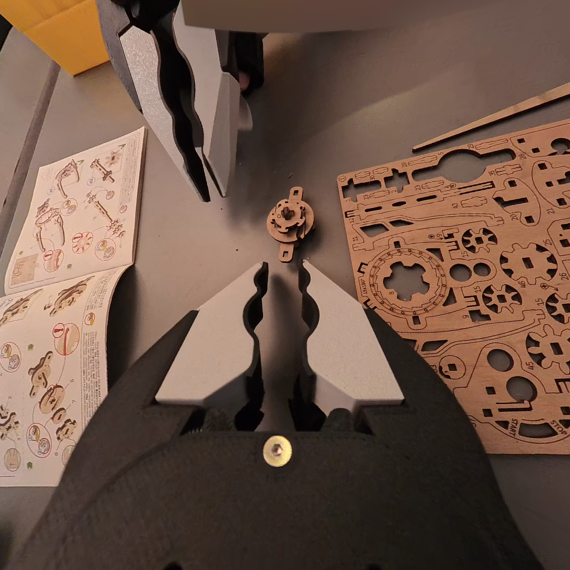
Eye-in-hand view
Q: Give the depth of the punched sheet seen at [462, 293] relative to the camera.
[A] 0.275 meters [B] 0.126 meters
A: [B]
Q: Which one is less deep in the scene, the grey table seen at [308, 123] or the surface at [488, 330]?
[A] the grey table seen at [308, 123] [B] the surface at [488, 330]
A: [B]
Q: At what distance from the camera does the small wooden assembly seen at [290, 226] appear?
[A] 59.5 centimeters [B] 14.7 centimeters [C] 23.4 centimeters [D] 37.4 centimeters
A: [B]
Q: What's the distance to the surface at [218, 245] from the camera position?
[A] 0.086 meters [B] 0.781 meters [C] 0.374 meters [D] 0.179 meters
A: [D]
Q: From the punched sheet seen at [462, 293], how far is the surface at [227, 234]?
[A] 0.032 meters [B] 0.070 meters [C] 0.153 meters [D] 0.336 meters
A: [C]
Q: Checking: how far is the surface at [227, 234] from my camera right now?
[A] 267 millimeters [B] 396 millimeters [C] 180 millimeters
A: [C]
